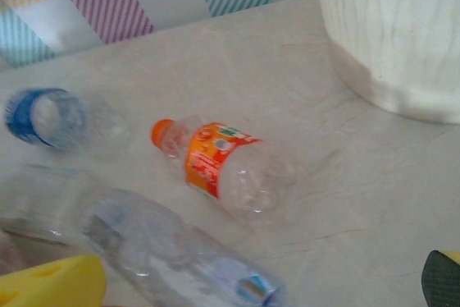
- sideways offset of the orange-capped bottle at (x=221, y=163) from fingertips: 2.7 cm to the left
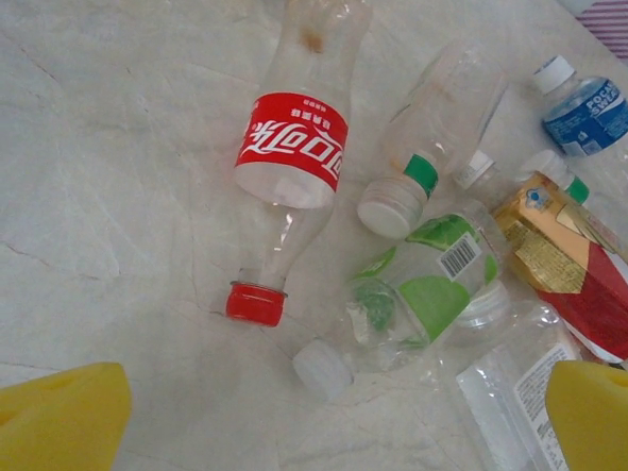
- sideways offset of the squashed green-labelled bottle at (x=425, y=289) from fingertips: 5.3 cm to the right
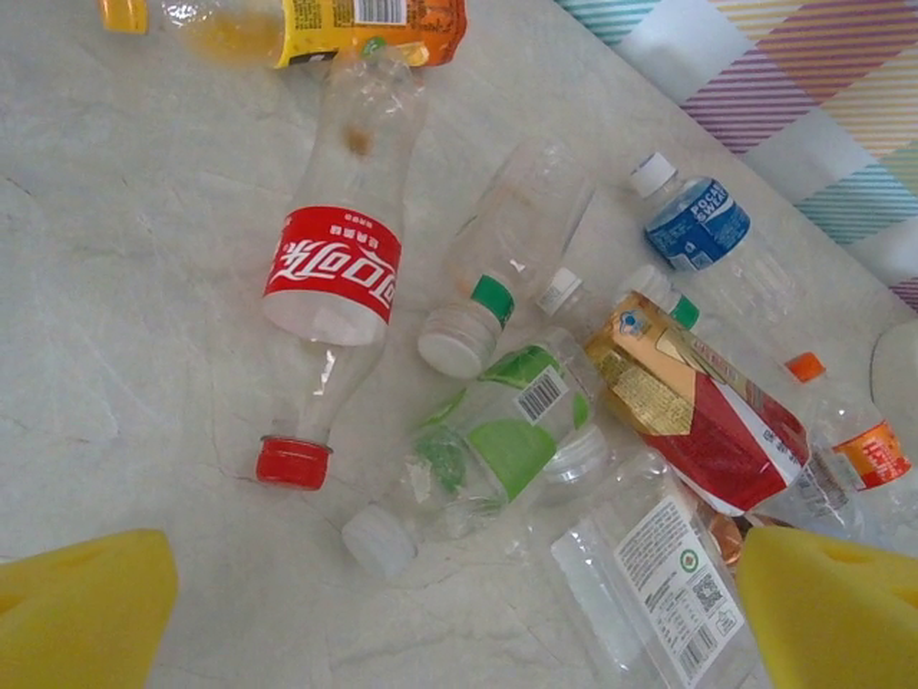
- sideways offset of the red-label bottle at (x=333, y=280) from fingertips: 5.3 cm to the left
